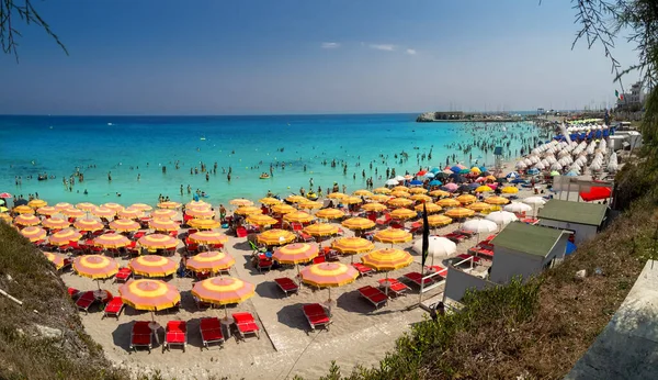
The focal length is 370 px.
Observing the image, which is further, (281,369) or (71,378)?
(281,369)

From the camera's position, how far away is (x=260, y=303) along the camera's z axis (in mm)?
11602

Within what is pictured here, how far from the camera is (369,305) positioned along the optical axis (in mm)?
11453

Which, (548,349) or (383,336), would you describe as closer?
(548,349)

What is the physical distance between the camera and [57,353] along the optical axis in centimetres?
544

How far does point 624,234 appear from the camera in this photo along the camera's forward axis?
390 inches

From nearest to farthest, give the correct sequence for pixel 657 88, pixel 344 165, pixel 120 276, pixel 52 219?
pixel 657 88
pixel 120 276
pixel 52 219
pixel 344 165

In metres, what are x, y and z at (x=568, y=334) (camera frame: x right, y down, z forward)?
(3.50, 2.10, 5.36)

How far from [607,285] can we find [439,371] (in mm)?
4818

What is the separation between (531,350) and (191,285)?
11271mm

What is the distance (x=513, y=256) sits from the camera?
32.1 ft

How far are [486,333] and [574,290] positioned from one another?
3.12 metres

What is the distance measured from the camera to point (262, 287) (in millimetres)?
12867

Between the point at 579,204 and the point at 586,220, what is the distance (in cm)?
108

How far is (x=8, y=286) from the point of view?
6672mm

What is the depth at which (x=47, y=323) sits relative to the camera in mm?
6324

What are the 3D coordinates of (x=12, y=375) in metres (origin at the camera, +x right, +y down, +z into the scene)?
(-3.69, 2.15, 4.28)

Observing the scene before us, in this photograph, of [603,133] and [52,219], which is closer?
[52,219]

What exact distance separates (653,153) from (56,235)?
18740mm

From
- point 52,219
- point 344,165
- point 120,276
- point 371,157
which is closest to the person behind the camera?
point 120,276

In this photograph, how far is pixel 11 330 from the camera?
5.38 m

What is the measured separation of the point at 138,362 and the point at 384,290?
7.22m

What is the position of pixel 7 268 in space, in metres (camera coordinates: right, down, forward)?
(-6.19, 1.51, 7.06)
